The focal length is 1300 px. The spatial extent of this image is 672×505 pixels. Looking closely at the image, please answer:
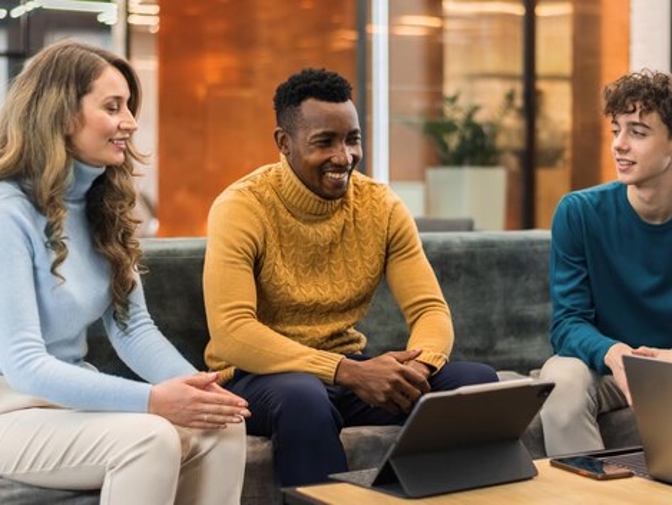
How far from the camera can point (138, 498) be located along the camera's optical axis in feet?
7.62

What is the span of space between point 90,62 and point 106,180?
9.7 inches

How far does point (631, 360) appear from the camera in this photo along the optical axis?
2148 millimetres

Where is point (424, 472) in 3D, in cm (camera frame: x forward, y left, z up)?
(206, -14, -35)

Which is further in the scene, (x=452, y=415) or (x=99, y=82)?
(x=99, y=82)

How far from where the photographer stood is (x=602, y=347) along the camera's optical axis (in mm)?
3017

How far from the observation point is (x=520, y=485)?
213 cm

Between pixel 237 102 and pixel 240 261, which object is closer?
pixel 240 261

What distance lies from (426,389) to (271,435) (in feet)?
1.15

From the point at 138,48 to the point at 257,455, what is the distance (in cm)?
632

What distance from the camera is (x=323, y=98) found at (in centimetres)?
301

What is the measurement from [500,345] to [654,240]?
0.70 m

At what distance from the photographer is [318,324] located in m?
3.03

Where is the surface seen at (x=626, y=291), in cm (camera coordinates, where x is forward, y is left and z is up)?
(319, -71, -10)

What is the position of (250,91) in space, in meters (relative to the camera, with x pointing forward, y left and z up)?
(9.04, 0.60, 1.12)

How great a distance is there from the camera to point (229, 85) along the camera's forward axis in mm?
9004

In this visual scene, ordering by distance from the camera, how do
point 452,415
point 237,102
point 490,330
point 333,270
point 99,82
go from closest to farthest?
point 452,415 → point 99,82 → point 333,270 → point 490,330 → point 237,102

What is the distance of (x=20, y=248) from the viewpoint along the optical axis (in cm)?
243

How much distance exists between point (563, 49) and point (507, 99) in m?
0.56

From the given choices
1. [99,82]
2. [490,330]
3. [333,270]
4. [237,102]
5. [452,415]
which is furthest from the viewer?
[237,102]

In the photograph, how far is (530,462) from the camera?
2.19 meters

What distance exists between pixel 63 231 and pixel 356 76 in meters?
6.66

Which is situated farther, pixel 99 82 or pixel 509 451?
pixel 99 82
